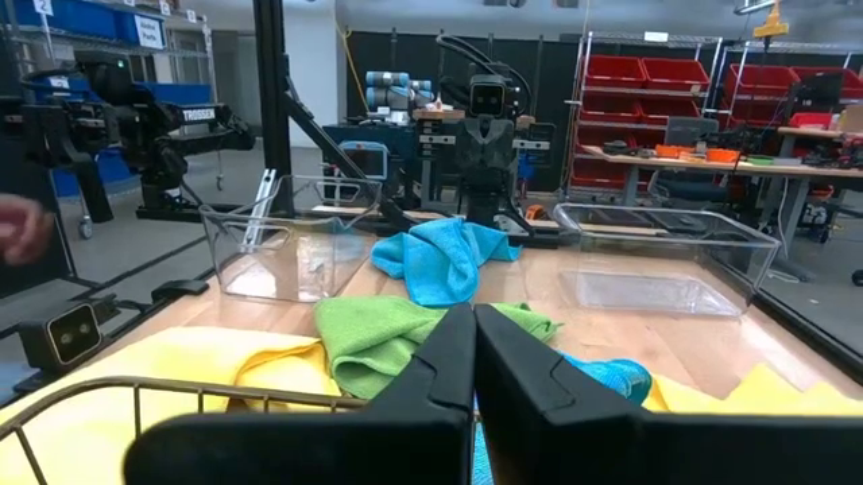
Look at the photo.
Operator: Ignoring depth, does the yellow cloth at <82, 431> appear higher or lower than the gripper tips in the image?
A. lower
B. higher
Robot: A. lower
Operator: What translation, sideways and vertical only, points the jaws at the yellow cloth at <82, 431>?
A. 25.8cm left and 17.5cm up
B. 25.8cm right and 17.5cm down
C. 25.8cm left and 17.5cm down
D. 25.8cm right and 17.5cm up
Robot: C. 25.8cm left and 17.5cm down
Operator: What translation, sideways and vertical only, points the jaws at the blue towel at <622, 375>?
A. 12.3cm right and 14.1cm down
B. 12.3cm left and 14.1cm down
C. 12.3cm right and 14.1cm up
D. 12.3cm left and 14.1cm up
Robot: A. 12.3cm right and 14.1cm down
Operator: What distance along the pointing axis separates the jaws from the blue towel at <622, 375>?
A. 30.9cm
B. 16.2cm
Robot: B. 16.2cm
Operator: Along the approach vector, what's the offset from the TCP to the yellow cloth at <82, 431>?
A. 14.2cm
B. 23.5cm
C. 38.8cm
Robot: A. 14.2cm
